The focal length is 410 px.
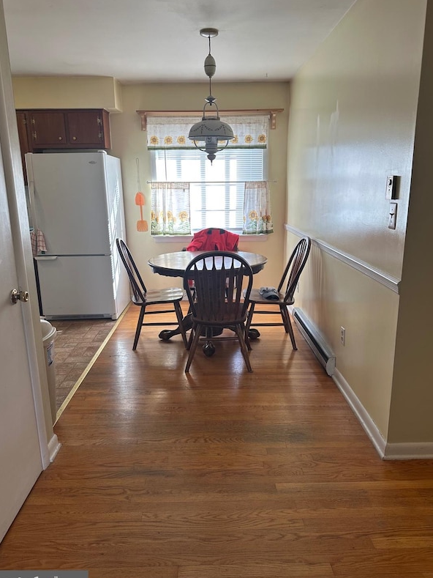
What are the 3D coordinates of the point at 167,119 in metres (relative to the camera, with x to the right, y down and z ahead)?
(-0.55, -1.89, 4.58)

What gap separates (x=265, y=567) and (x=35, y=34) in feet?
11.4

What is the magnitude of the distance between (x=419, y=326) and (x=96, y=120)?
12.2 ft

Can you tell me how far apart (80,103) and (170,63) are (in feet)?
3.56

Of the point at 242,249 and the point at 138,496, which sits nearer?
the point at 138,496

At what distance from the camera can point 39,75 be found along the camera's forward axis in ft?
13.3

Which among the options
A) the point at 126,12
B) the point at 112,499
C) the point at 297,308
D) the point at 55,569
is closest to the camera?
the point at 55,569

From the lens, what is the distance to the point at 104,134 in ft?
14.2

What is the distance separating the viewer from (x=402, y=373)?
78.6 inches

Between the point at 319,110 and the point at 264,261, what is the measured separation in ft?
4.25

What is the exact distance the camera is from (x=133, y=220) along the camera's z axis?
4.85 m

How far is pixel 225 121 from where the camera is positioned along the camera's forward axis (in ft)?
14.9

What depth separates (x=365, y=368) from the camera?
2.36 metres

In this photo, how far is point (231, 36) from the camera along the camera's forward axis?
3.05 metres

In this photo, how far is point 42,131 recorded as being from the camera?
4.23m

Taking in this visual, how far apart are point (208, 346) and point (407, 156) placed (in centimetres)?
211

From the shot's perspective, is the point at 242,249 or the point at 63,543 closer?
the point at 63,543

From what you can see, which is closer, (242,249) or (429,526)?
(429,526)

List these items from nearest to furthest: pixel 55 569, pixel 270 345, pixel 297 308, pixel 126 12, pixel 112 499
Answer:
pixel 55 569, pixel 112 499, pixel 126 12, pixel 270 345, pixel 297 308

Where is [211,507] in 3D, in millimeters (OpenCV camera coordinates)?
(-24, 945, 1766)

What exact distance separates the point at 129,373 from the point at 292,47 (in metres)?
2.90

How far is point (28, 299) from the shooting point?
1870 mm

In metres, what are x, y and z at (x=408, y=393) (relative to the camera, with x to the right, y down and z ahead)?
(0.96, 0.52, 2.02)
